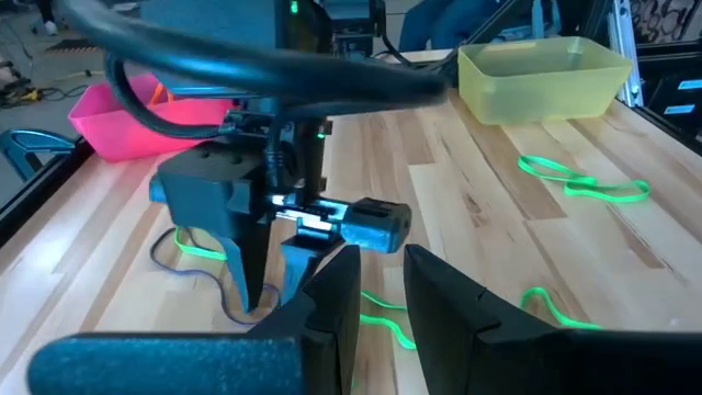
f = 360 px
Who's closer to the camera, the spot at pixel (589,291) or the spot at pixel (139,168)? The spot at pixel (589,291)
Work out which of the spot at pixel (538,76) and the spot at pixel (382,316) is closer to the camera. The spot at pixel (382,316)
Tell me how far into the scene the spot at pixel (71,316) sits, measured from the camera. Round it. 27 centimetres
